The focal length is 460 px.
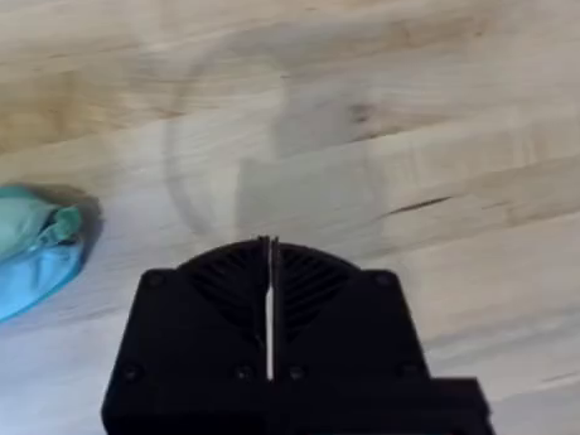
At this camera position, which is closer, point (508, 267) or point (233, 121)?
point (233, 121)

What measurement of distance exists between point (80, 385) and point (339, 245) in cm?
23.5

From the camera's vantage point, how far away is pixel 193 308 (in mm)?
153

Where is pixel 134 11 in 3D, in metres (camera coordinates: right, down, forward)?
(-0.107, -0.141, 0.308)

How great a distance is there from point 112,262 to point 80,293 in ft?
0.116

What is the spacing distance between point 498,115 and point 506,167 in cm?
4.1

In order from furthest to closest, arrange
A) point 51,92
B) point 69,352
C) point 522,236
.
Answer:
point 522,236
point 69,352
point 51,92

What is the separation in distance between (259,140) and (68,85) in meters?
0.139

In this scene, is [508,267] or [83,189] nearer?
[83,189]

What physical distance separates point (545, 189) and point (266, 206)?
22.0cm

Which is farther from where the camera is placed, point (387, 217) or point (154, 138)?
point (387, 217)

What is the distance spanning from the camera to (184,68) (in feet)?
1.051

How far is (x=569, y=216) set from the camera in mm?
382

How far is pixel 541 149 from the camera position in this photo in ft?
1.204

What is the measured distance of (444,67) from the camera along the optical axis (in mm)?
344

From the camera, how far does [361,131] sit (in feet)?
1.136

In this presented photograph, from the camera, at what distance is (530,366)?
40.8cm

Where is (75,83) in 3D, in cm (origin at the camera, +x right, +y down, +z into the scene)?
(-15.0, -9.3, 31.3)

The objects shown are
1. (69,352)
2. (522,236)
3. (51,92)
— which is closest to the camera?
(51,92)

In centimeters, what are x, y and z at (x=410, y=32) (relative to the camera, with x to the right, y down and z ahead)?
(8.6, -13.4, 33.5)

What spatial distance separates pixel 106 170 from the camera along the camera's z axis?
0.328m

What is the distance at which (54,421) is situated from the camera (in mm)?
365

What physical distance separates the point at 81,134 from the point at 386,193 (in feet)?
0.753
